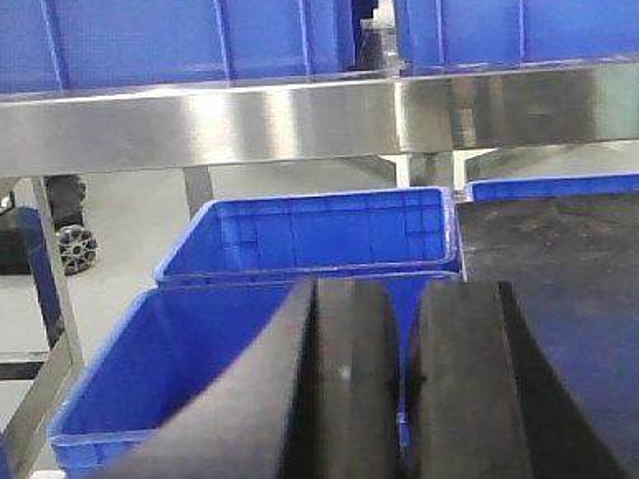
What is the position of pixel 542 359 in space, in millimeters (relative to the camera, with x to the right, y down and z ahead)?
(28, 15, 102)

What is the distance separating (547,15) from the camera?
24.29 inches

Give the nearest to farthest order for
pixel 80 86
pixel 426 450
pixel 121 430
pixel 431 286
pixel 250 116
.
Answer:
pixel 426 450
pixel 431 286
pixel 250 116
pixel 80 86
pixel 121 430

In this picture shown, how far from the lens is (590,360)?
1.330 feet

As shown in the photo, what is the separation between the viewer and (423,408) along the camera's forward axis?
9.0 centimetres

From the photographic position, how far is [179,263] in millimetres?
1189

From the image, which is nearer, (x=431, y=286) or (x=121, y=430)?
(x=431, y=286)

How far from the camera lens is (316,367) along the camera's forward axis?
10.0 centimetres

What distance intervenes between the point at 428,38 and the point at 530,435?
1.898 feet

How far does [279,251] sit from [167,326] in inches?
14.14

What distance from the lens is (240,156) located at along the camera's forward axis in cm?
61.9

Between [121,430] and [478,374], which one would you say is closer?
[478,374]

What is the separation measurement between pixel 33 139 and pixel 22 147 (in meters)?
0.012

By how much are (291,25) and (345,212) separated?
78.1 cm

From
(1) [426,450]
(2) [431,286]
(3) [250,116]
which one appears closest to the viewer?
(1) [426,450]

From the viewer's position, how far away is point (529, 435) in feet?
0.275

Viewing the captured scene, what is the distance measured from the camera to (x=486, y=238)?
555 millimetres

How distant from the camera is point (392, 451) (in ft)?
0.296

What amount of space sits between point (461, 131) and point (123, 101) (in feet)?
0.820

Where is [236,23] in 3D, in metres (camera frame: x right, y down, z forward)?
(-0.064, -0.167, 0.627)

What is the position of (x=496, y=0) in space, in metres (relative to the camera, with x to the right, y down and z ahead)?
(0.138, -0.186, 0.615)

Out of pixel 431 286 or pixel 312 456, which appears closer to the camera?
pixel 312 456

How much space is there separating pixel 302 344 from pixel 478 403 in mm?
22
